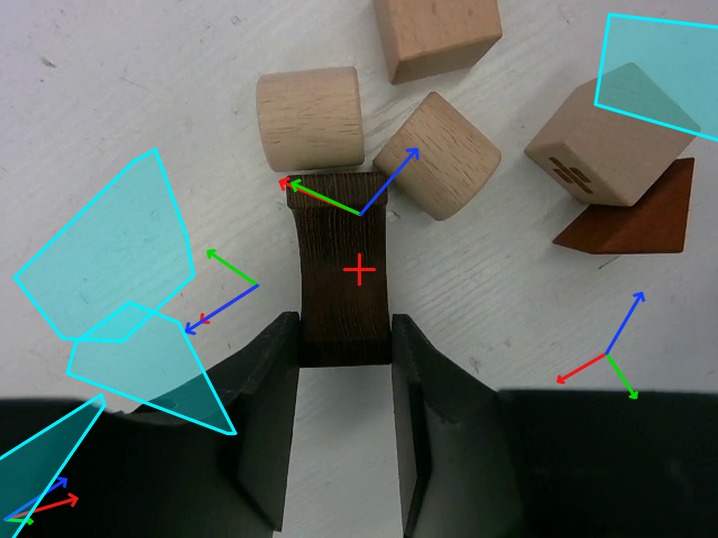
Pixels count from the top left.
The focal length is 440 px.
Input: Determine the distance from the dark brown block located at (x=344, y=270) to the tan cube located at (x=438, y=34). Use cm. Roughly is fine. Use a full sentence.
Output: distance from the dark brown block located at (x=344, y=270) to the tan cube located at (x=438, y=34) is roughly 7 centimeters
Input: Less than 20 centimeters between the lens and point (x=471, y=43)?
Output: Yes
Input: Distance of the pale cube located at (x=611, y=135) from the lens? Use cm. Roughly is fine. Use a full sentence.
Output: The picture puts the pale cube located at (x=611, y=135) at a depth of 13 centimeters.
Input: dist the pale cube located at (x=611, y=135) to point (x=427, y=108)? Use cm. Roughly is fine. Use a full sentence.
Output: distance from the pale cube located at (x=611, y=135) to point (x=427, y=108) is roughly 5 centimeters
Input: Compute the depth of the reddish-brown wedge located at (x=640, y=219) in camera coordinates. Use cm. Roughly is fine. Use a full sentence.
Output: The reddish-brown wedge located at (x=640, y=219) has a depth from the camera of 13 centimeters.
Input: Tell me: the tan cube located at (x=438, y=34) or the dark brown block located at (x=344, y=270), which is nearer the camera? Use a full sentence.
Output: Of the tan cube located at (x=438, y=34) and the dark brown block located at (x=344, y=270), the shallower in depth is the tan cube.
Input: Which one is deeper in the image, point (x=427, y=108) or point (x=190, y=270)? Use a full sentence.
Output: In terms of distance to the camera, between point (x=190, y=270) and point (x=427, y=108) the larger belongs to point (x=190, y=270).
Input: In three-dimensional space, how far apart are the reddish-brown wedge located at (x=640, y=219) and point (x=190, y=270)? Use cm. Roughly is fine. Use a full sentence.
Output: The real-world distance between the reddish-brown wedge located at (x=640, y=219) and point (x=190, y=270) is approximately 15 centimeters.
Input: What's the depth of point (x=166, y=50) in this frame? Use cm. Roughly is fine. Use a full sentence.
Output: Judging by eye, point (x=166, y=50) is 15 centimeters from the camera.
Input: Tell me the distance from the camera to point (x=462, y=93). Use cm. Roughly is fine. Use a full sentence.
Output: The z-distance from the camera to point (x=462, y=93) is 15 centimeters.
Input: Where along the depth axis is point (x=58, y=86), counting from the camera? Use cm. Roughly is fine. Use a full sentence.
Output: Point (x=58, y=86) sits 15 centimeters from the camera.
